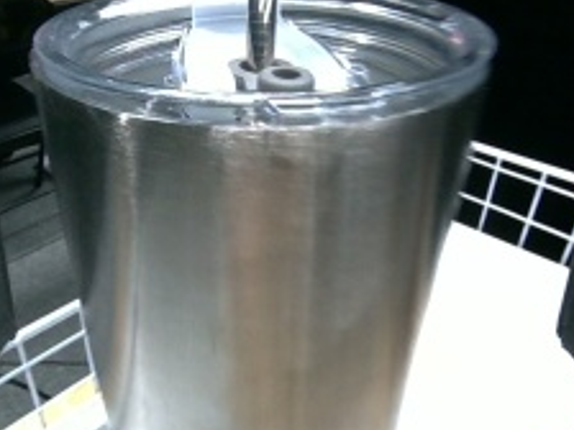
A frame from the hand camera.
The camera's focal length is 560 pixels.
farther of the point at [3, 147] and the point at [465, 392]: the point at [3, 147]
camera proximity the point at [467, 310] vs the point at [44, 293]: the point at [467, 310]
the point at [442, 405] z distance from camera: 237 mm
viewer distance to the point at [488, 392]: 244 mm
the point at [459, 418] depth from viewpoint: 232 mm
